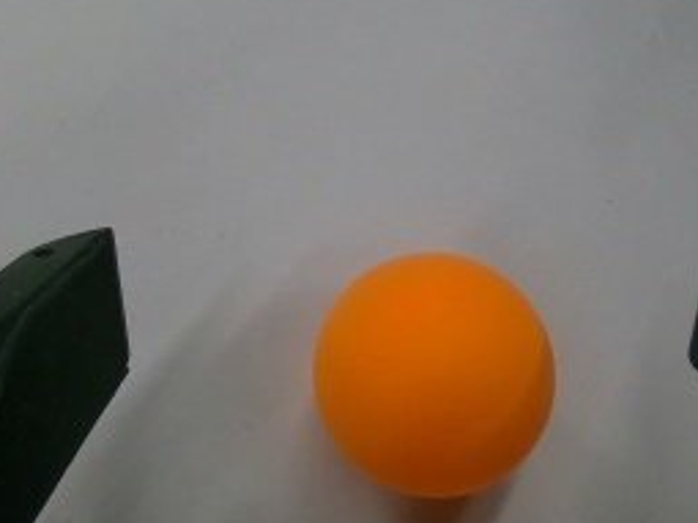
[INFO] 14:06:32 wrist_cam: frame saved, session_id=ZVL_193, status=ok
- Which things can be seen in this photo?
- An orange ball and dark gripper fingers
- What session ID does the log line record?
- The session ID recorded is ZVL_193.
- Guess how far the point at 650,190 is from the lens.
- The distance between the lens and the point at 650,190 is 15.2 centimetres.
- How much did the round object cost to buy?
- I can't tell its price from the photo.
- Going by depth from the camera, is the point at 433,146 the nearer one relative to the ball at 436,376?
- No
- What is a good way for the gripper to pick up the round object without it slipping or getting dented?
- Grip gently around its middle
